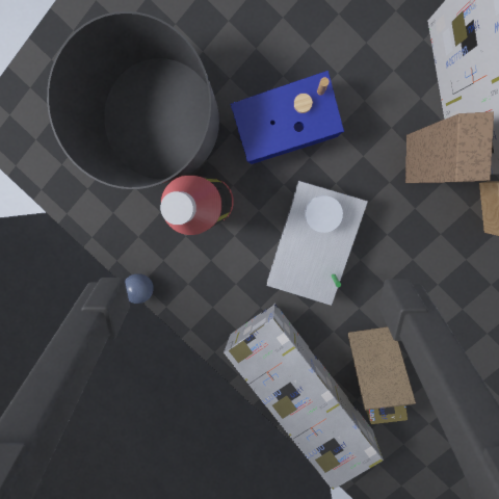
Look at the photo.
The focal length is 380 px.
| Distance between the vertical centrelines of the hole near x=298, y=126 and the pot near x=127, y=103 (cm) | 18 cm |
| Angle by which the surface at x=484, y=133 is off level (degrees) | 0° |
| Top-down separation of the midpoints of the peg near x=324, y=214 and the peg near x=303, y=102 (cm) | 12 cm |
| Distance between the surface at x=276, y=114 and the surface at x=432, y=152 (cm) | 17 cm |
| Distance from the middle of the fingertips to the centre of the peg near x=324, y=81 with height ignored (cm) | 15 cm |
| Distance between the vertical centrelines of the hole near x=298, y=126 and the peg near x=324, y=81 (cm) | 4 cm |
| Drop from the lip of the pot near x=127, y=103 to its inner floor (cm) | 10 cm |
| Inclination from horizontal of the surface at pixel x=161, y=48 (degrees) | 84° |
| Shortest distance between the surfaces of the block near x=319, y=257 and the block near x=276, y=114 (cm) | 4 cm |
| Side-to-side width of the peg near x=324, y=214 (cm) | 4 cm |
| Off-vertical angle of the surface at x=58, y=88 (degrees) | 5° |
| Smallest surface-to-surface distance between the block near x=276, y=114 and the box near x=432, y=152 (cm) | 8 cm |
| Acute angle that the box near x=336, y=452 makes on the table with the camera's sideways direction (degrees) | 52° |
